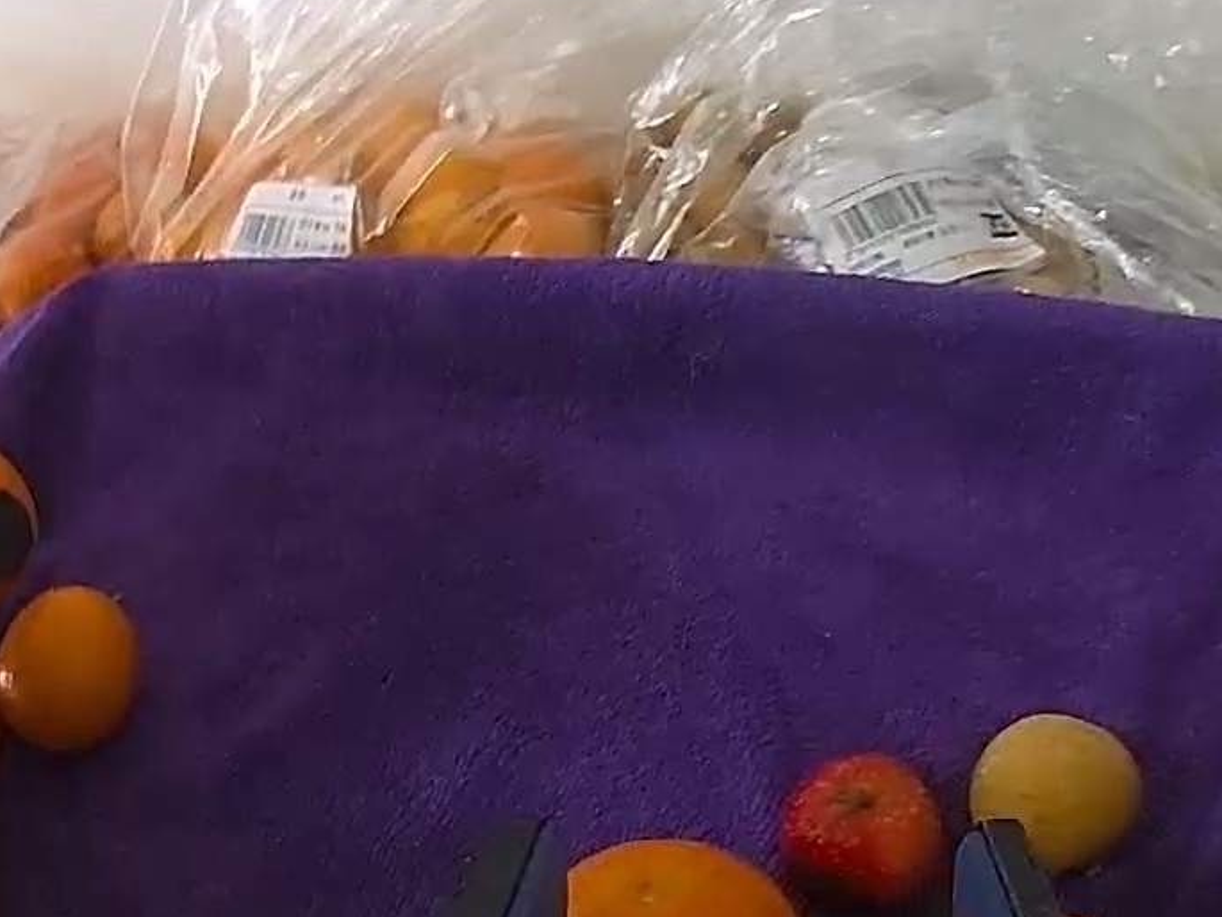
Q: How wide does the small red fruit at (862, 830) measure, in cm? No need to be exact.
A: 2
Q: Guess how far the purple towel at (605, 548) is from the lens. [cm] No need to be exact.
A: 22
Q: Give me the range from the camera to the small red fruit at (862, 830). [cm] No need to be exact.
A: 15
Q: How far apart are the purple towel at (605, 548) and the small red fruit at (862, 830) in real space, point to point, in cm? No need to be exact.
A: 9
